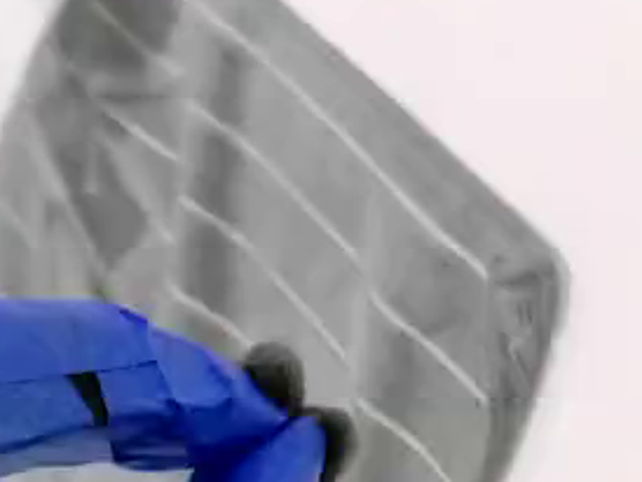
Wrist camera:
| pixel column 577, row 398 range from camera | 23.8 centimetres. |
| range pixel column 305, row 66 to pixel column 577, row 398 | 14.6 centimetres. |
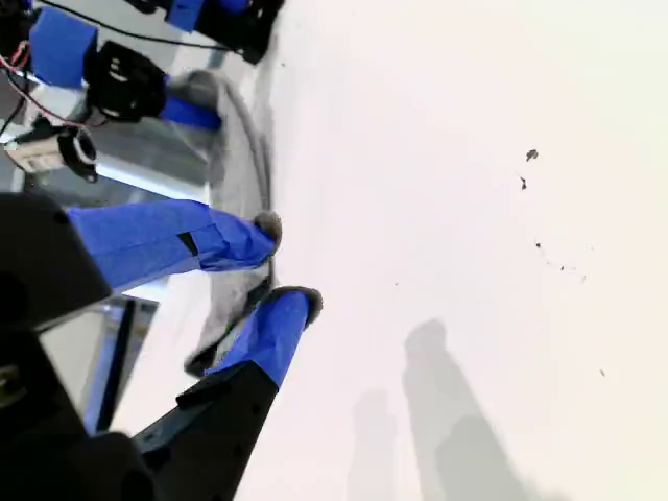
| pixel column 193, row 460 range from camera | 7.9 centimetres. |
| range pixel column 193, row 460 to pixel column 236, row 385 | 1.8 centimetres. |
